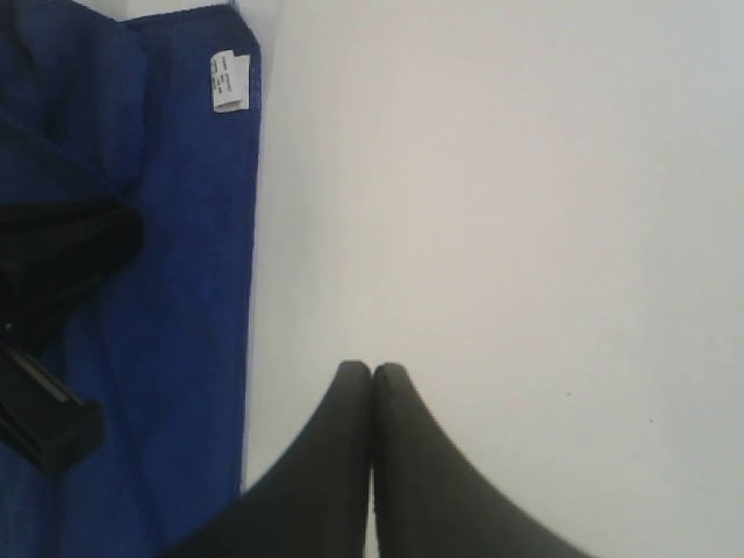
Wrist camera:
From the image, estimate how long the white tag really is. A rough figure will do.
3 cm
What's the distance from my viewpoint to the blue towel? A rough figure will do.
28 cm
